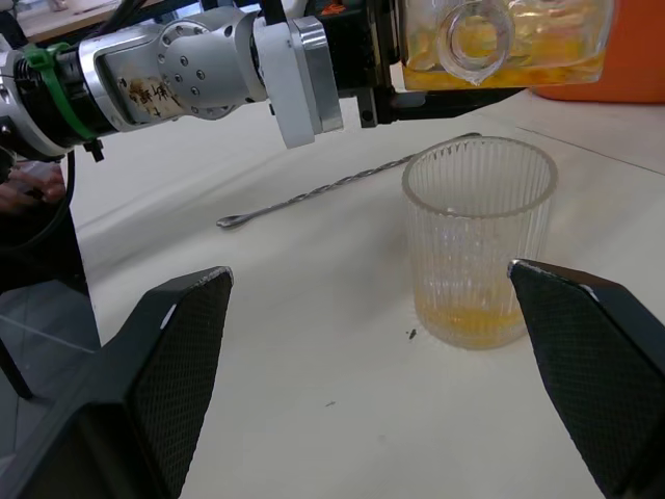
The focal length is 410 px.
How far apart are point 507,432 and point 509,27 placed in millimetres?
175

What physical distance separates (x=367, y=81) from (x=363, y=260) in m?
0.124

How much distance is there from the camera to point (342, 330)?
0.809 ft

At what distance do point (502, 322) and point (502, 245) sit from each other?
2.23 inches

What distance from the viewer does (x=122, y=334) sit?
0.066m

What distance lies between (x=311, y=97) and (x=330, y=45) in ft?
0.084

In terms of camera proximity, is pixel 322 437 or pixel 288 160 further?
pixel 288 160

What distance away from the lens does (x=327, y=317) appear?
10.05 inches

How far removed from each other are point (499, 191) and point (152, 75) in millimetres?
207

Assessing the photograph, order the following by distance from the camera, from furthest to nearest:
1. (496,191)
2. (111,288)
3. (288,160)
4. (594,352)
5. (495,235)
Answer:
(288,160) > (111,288) > (496,191) > (495,235) > (594,352)

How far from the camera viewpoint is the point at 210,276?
0.091 meters

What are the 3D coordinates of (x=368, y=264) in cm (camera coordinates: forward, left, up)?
(28.3, -2.5, -1.4)

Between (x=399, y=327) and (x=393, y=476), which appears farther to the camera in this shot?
(x=399, y=327)

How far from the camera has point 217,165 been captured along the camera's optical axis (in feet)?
1.427

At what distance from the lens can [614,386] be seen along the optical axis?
6.7 centimetres

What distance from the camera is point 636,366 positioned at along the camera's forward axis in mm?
62

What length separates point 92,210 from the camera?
41.0 centimetres

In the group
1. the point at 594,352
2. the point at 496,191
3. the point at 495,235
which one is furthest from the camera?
the point at 496,191

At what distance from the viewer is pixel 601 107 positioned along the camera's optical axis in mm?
377

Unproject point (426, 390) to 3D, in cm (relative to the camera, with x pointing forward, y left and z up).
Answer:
(20.8, -4.8, -7.5)

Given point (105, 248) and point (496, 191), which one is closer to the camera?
point (496, 191)

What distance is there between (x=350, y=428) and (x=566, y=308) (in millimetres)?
149

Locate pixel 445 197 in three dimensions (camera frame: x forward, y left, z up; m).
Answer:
(0.223, -0.062, 0.026)
